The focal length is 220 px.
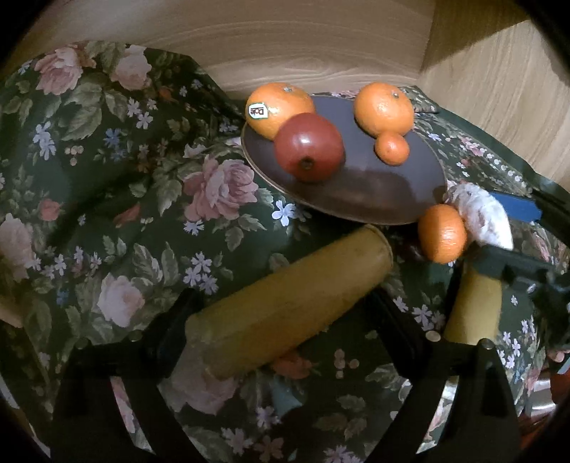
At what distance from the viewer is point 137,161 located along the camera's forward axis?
141mm

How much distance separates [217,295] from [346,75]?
0.368m

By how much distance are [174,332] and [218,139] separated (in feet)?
0.652

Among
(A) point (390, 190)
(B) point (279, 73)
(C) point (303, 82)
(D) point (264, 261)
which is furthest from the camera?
(C) point (303, 82)

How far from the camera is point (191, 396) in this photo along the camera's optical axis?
0.254ft

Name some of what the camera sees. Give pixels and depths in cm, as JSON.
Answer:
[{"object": "small mandarin", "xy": [392, 149], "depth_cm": 16.5}, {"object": "dark round plate", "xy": [360, 192], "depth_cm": 16.1}, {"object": "red apple", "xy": [309, 147], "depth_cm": 13.1}, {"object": "dark floral cloth", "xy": [106, 199], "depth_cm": 13.2}]

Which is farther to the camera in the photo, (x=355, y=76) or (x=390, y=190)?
(x=355, y=76)

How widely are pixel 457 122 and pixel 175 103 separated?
482 millimetres

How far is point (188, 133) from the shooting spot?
0.604ft

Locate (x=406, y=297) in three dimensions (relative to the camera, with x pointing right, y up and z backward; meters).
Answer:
(0.076, -0.042, -0.117)

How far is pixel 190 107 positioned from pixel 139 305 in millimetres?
184

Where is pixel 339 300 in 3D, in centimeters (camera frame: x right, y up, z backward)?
(2.4, -3.1, -9.1)

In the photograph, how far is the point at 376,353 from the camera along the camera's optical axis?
0.097m

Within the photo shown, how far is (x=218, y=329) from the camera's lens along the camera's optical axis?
78 mm

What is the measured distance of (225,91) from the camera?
238 mm

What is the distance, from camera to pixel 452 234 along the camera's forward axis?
0.306ft

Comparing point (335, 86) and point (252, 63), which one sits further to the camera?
point (335, 86)

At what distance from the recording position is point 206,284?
12.0cm
